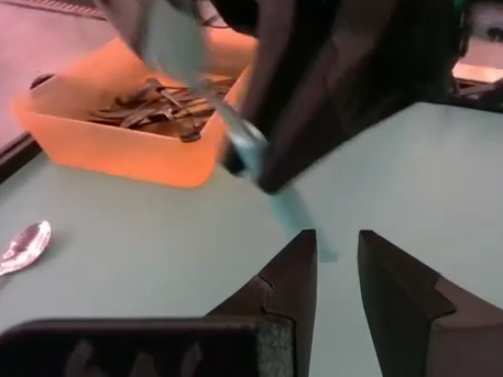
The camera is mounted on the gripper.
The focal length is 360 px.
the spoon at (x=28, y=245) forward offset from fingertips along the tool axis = 6 in.
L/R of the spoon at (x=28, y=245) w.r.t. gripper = Left.
